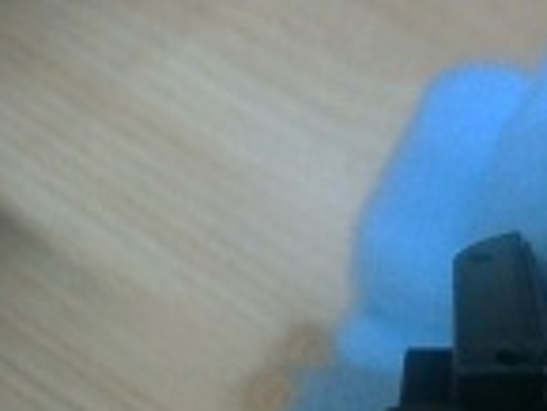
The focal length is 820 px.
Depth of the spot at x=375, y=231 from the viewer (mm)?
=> 200
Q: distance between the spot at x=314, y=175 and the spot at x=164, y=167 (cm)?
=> 4.0
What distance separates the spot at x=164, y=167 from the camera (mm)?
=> 226
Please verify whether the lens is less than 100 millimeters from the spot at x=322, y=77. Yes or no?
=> no
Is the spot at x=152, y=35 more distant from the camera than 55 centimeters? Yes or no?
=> no
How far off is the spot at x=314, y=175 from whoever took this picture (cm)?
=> 21.4
